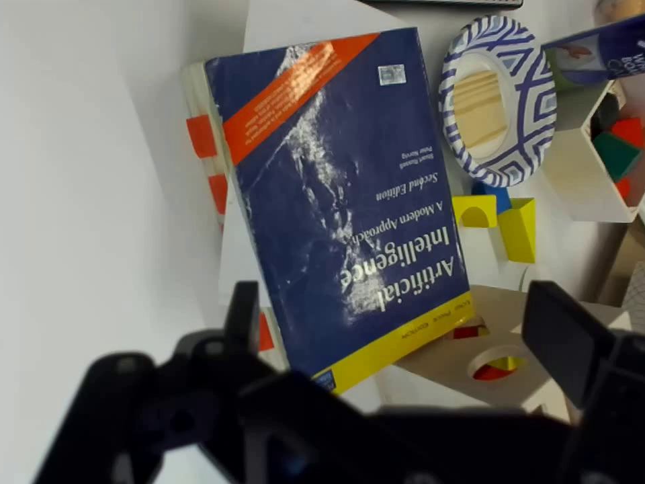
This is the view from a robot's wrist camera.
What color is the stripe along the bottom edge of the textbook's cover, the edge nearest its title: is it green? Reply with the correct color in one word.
Yellow
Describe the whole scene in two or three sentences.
A thick textbook lies on a white surface, its cover text appearing upside down to the camera. To its right are a patterned round dish, some colorful blocks and a few boxes, one of them with a round hole. Dark gripper parts fill the bottom of the view.
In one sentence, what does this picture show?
A view from above a robot gripper shows a large book on a white surface beside a patterned round dish, boxes and colorful blocks.
Does the point at <619, 210> or the point at <139, 99> sit farther from the camera?
The point at <619, 210>
Tell which is farther away: the point at <264, 386> or the round bowl at <535, 128>.
The round bowl at <535, 128>
